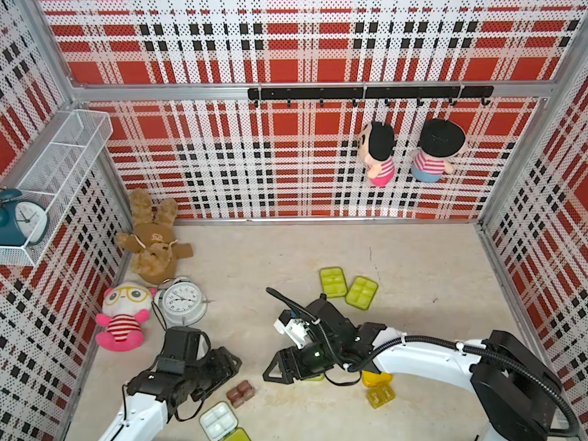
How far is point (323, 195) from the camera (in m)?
1.238
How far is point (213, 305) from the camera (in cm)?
105.0
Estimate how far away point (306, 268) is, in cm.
111.6
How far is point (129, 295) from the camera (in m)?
0.964
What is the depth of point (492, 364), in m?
0.503
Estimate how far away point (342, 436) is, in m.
0.821
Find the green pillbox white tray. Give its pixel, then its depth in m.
(360, 294), 1.033 m
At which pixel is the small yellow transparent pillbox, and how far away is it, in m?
(377, 397), 0.851 m
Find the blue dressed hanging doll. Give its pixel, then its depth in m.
(440, 139), 0.939 m
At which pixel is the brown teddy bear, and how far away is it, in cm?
(153, 243), 104.3 cm
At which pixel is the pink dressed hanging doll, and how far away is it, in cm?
(377, 143), 99.0 cm
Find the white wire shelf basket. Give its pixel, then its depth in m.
(50, 182), 0.789 m
